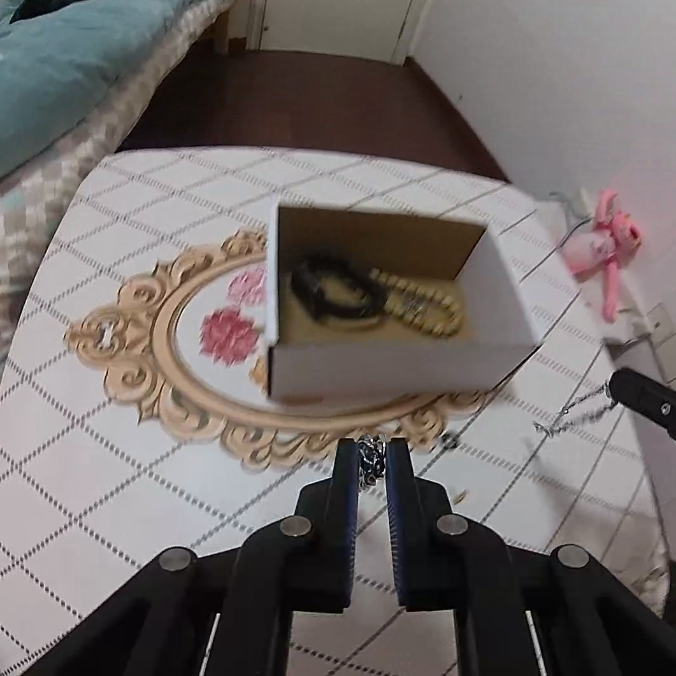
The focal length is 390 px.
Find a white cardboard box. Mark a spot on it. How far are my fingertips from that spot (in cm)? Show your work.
Where the fingertips would meet: at (368, 448), depth ~ 13.1 cm
White cardboard box: at (310, 358), depth ~ 21.4 cm
Ahead = object depth - fingertip depth = 21.4 - 13.1 = 8.3 cm
Right of the fingertips ~ -3.2 cm
Down from the fingertips ~ -2.8 cm
Straight-line distance = sqrt(ahead**2 + right**2 + down**2) = sqrt(8.3**2 + (-3.2)**2 + (-2.8)**2) = 9.3 cm
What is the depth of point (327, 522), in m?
0.08
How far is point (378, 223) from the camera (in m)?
0.28
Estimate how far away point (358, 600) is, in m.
0.20
